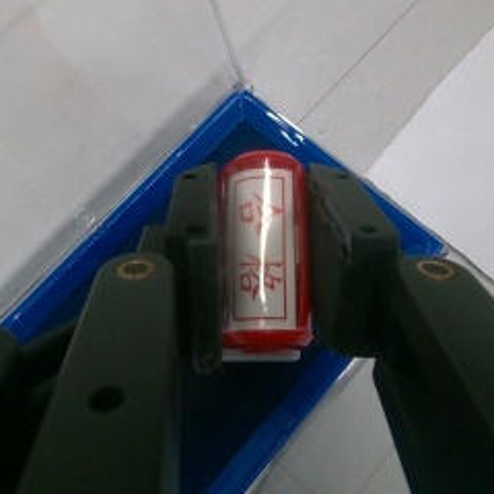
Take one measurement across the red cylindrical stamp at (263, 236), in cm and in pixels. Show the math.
Physical span ~ 4.9 cm
Endpoints: (260, 151), (268, 354)
Span in the image = sqrt((268 - 260)**2 + (354 - 151)**2) = 203 px
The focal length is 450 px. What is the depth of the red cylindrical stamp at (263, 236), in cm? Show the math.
Depth = focal length * physical span / span in the image = 450 * 4.9 / 203 = 10.9 cm
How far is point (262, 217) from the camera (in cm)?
10.5
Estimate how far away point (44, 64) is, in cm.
17.0
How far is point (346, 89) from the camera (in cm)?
16.5
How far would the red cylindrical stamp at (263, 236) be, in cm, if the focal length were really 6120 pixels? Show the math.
Depth = focal length * physical span / span in the image = 6120 * 4.9 / 203 = 147.7 cm
